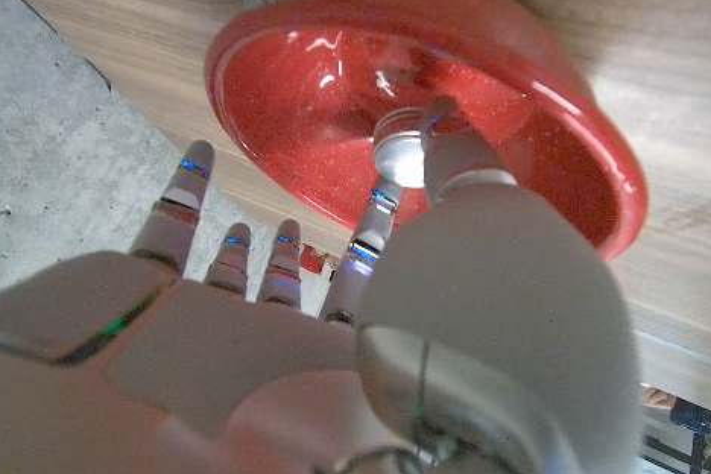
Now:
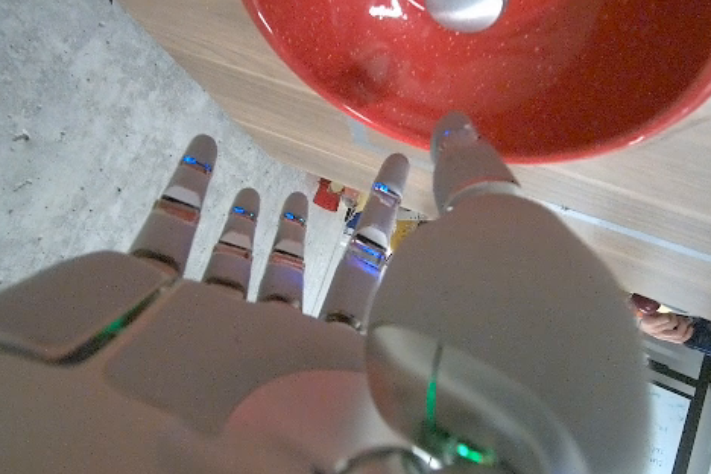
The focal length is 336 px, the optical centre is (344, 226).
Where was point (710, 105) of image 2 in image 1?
[648, 226]
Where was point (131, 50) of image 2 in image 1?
[124, 130]
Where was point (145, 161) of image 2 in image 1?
[126, 231]
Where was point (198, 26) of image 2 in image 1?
[190, 116]
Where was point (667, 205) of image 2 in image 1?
[628, 299]
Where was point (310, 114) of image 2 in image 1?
hidden
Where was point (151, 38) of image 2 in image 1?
[145, 119]
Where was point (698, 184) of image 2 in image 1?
[651, 284]
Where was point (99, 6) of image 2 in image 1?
[98, 93]
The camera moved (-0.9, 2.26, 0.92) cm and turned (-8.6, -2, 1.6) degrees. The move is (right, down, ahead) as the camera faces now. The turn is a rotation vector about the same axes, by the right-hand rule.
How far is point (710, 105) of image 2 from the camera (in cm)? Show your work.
Match in image 1: (648, 226)
Lens distortion: small, but non-square pixels can throw off triangulation
Estimated depth ~ 16.3 cm
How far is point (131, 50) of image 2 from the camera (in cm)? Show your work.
Match in image 1: (124, 130)
Lens distortion: small, but non-square pixels can throw off triangulation
Estimated depth ~ 34.2 cm
